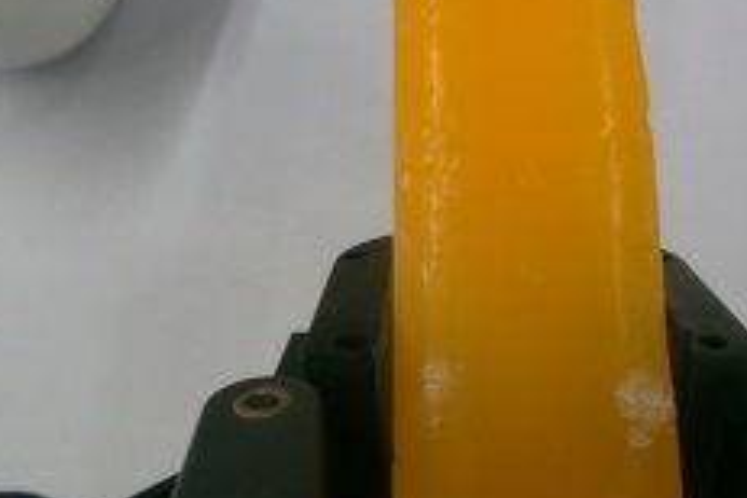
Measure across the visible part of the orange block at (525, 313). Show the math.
Physical size ≈ 3.3 cm
Endpoints: (392, 313), (664, 313)
Size in the image = 664 - 392 = 272 px
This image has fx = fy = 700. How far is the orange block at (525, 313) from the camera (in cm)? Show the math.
Distance from the camera = focal length × physical size / size in the image = 700 × 3.3 / 272 = 8.5 cm
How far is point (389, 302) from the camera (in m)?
0.095
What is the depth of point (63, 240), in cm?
19.4
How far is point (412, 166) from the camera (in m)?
0.091
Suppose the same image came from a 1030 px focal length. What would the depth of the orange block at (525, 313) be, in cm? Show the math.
Distance from the camera = focal length × physical size / size in the image = 1030 × 3.3 / 272 = 12.5 cm
